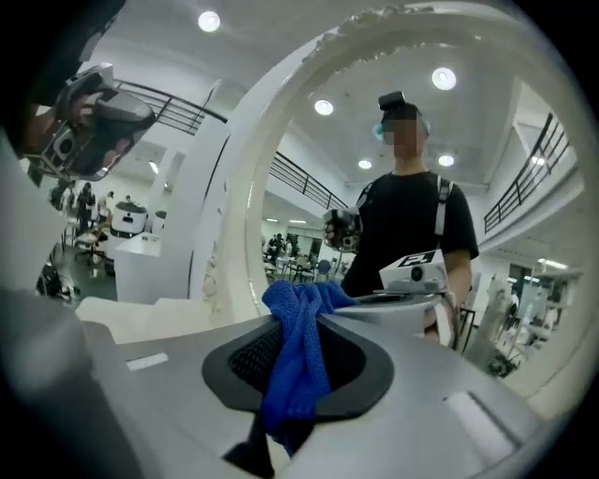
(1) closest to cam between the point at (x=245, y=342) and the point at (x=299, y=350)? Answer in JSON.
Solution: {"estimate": "point at (x=245, y=342)"}
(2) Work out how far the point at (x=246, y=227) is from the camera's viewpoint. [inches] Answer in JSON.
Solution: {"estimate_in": 9.7}
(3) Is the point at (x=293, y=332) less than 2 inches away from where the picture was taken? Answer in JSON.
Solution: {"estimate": false}
